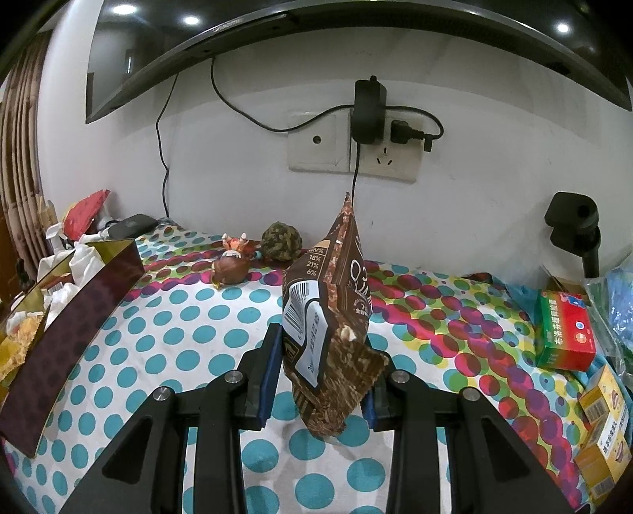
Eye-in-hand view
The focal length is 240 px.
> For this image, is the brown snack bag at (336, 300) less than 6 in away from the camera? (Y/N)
Y
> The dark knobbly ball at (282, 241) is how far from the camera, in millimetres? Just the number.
303
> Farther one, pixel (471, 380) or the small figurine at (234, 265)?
small figurine at (234, 265)
